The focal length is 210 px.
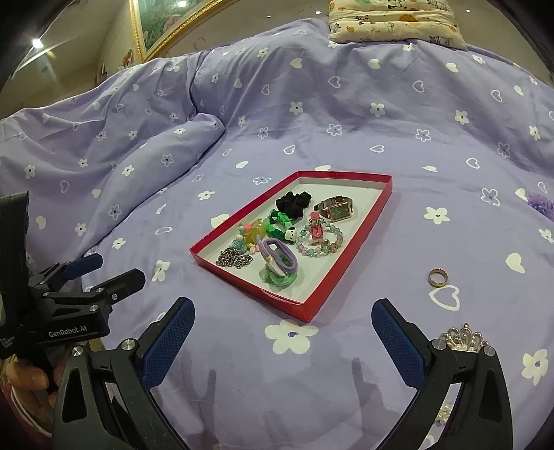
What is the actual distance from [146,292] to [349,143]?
54.2cm

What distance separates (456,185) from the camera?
0.283 meters

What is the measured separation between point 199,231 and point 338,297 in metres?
0.281

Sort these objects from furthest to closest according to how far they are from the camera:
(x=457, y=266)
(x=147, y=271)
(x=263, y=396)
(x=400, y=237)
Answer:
(x=147, y=271) → (x=400, y=237) → (x=457, y=266) → (x=263, y=396)

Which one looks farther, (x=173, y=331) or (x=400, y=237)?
(x=400, y=237)

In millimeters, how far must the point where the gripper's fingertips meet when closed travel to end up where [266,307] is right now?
75

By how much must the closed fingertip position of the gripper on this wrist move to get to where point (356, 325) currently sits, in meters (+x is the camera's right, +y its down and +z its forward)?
(0.062, 0.038, 0.033)

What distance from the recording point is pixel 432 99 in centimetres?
36.8

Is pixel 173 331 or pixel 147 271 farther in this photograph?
pixel 147 271

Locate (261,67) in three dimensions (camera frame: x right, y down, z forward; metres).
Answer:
(-0.067, -0.561, 0.534)

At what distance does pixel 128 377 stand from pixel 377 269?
227 mm

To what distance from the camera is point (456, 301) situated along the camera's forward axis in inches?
5.81

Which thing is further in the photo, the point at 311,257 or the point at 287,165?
the point at 287,165

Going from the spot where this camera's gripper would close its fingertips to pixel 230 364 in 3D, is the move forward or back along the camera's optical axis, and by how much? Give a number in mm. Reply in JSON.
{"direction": "forward", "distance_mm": 20}

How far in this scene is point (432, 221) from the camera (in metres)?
0.248

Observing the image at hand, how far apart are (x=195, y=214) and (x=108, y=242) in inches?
11.15

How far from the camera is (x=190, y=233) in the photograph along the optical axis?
375 mm

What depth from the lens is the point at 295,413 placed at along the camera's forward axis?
0.356ft

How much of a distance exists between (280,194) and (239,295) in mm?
253

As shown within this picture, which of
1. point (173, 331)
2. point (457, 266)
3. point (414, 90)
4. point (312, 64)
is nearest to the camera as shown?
point (173, 331)

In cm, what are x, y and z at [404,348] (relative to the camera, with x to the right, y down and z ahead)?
(5.2, 4.7, 7.1)

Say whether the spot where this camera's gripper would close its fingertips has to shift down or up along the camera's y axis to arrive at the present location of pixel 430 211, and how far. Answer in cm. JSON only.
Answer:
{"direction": "up", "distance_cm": 7.6}

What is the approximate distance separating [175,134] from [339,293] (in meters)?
0.757

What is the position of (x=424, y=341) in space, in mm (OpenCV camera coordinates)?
(60, 43, 66)

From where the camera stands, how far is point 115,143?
1.845 ft

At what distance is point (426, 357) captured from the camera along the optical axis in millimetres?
58

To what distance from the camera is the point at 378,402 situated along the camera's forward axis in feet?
0.331
